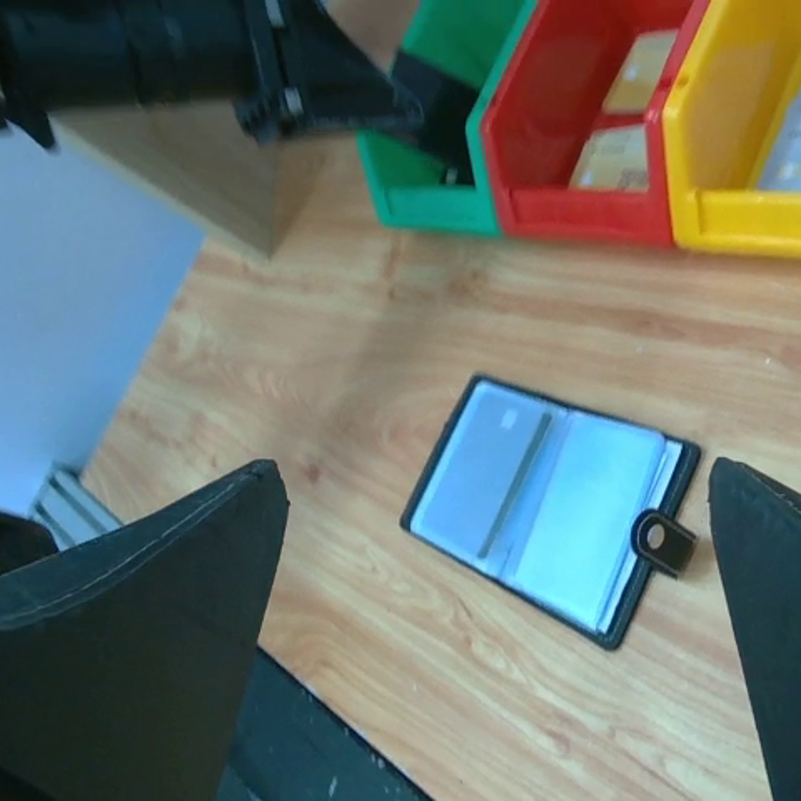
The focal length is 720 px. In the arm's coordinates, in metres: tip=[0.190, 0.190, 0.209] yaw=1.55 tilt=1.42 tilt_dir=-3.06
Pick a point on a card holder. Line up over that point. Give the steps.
Card holder: pixel (544, 483)
Spot straight below the gripper: (764, 634)
Offset right in the picture ≈ -0.095 m
Offset up in the picture ≈ 0.085 m
Picture right, in the arm's axes = (cos(yaw), sin(yaw)) = (cos(1.55), sin(1.55)) = (0.021, 1.000)
Picture up, in the arm's axes = (-sin(yaw), cos(yaw)) = (-1.000, 0.021)
Move = offset right × picture right + offset up × picture up = -0.095 × (0.021, 1.000) + 0.085 × (-1.000, 0.021) = (-0.087, -0.093) m
New position = tip + move = (0.190, 0.190) + (-0.087, -0.093) = (0.103, 0.097) m
Length of the move = √((-0.087)² + (-0.093)²) = 0.127 m
Lined up before moving (within 0.02 m)? 0.127 ≥ 0.02, so no
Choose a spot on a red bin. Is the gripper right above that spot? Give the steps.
Red bin: pixel (544, 117)
Spot straight below the gripper: (764, 634)
Offset right in the picture ≈ -0.061 m
Offset up in the picture ≈ 0.301 m
Picture right, in the arm's axes = (cos(yaw), sin(yaw)) = (cos(1.55), sin(1.55)) = (0.021, 1.000)
Picture up, in the arm's axes = (-sin(yaw), cos(yaw)) = (-1.000, 0.021)
Move = offset right × picture right + offset up × picture up = -0.061 × (0.021, 1.000) + 0.301 × (-1.000, 0.021) = (-0.302, -0.055) m
New position = tip + move = (0.190, 0.190) + (-0.302, -0.055) = (-0.112, 0.135) m
Length of the move = √((-0.302)² + (-0.055)²) = 0.307 m
Lined up (within 0.02 m)? 0.307 ≥ 0.02, so no
